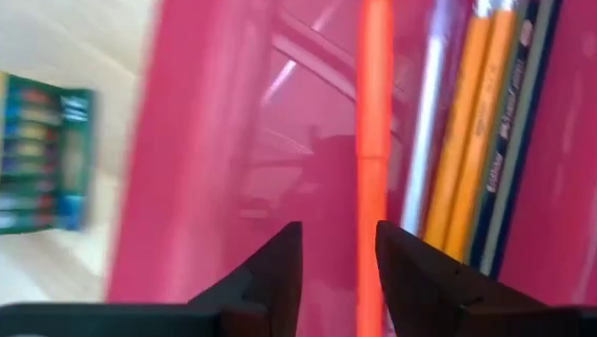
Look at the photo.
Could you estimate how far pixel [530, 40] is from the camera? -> 11.9 centimetres
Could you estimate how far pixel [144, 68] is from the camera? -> 16.5 centimetres
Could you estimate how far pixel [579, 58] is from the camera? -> 11.0 centimetres
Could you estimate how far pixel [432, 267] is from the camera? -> 7.2 centimetres
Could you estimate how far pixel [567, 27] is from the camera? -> 11.5 centimetres
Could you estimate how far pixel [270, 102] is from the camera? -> 15.0 centimetres
